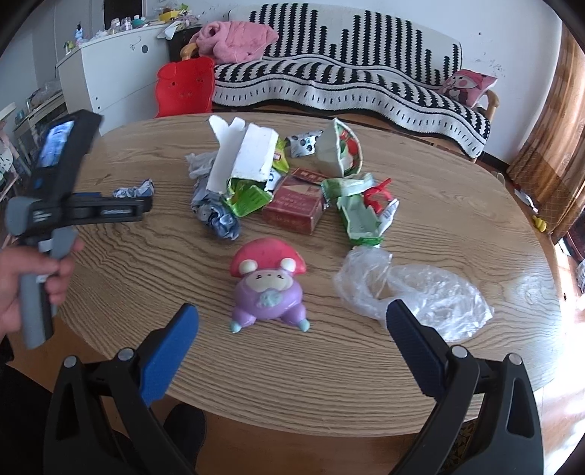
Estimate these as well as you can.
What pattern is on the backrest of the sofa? Black and white stripes
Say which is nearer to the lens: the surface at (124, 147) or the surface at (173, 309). the surface at (173, 309)
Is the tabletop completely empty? No, there are several things on the tabletop.
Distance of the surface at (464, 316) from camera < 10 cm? no
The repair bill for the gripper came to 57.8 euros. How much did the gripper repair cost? The gripper repair cost 57.8 euros.
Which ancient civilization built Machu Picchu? Machu Picchu was built by the Inca.
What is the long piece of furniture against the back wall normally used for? Sitting or lounging
